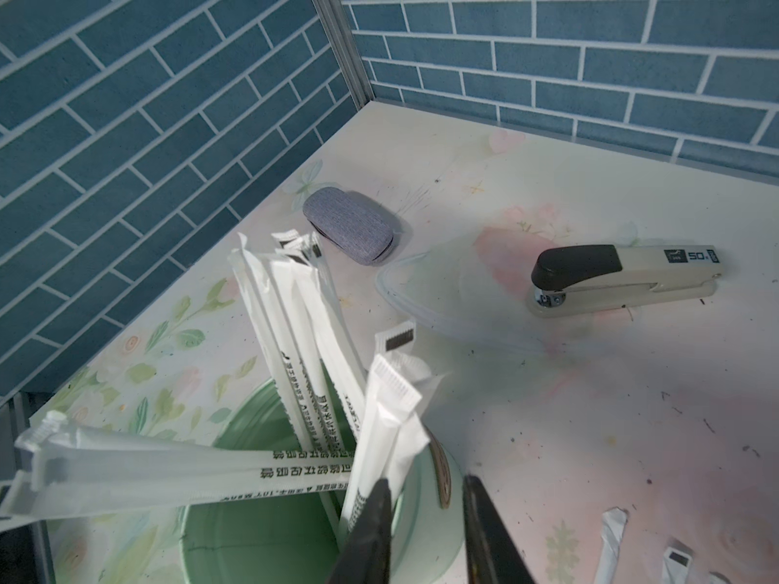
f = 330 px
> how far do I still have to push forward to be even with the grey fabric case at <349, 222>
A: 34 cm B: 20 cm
A
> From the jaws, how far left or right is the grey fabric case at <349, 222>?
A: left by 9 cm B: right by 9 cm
A
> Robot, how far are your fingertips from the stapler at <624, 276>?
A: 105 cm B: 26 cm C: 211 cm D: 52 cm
B
